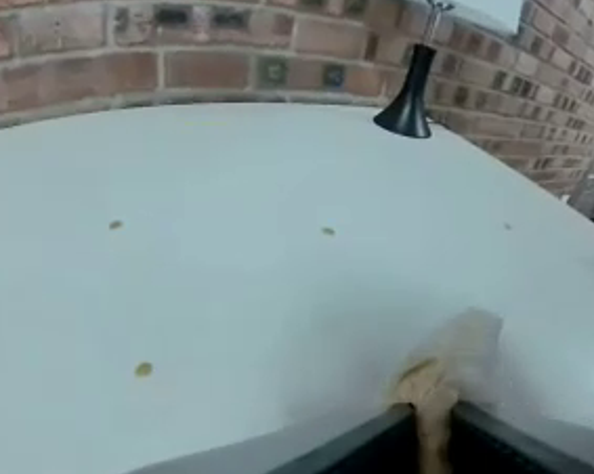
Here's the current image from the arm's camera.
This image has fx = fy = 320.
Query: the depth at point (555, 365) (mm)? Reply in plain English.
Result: Point (555, 365) lies at roughly 142 millimeters from the camera.
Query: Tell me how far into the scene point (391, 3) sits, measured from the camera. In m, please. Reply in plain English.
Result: The depth of point (391, 3) is 0.44 meters.
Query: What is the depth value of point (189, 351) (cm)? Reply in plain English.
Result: Point (189, 351) has a depth from the camera of 16 centimeters.
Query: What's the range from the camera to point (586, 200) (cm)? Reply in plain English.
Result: The camera sees point (586, 200) at a depth of 140 centimeters.
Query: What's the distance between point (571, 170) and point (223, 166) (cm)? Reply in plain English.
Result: distance from point (571, 170) to point (223, 166) is roughly 152 centimeters
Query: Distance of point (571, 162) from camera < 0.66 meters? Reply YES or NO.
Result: NO
